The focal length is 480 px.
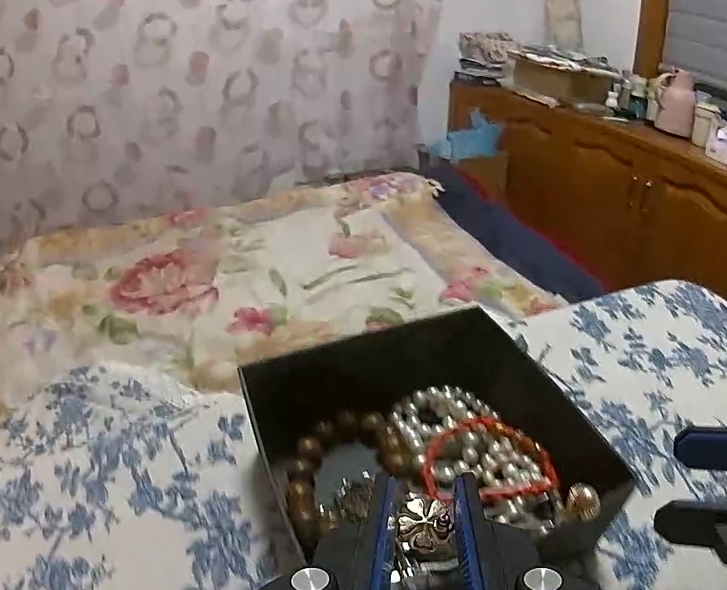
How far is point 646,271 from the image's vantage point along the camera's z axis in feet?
4.426

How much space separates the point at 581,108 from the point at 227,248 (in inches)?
51.13

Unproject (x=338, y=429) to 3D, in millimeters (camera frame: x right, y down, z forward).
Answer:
(-13, 69, 241)

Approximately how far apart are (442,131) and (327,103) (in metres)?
0.607

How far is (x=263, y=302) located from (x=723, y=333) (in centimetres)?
75.7

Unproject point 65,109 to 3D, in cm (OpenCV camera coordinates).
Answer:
(-117.8, -76.2, 152.6)

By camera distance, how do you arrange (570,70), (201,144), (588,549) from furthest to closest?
(201,144), (570,70), (588,549)

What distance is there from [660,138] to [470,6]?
3.837 ft

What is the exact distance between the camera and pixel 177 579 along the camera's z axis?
0.178m

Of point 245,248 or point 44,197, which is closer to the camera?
point 245,248

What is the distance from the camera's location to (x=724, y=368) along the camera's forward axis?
0.284 meters

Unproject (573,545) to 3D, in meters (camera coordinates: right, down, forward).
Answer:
(0.084, 0.100, 0.161)

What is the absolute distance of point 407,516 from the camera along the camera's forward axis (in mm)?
123

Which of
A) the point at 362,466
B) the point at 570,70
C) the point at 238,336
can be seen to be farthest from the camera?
the point at 570,70

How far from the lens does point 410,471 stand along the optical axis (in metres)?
0.207

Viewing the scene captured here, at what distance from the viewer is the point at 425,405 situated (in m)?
0.250

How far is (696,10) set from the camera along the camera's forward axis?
129.3 cm

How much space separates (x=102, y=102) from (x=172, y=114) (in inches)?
11.95

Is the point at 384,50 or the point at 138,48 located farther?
the point at 384,50

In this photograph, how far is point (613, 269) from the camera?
1482 millimetres

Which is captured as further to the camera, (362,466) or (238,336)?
(238,336)

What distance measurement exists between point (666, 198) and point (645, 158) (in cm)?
14.6

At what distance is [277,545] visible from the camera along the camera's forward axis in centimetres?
19.5
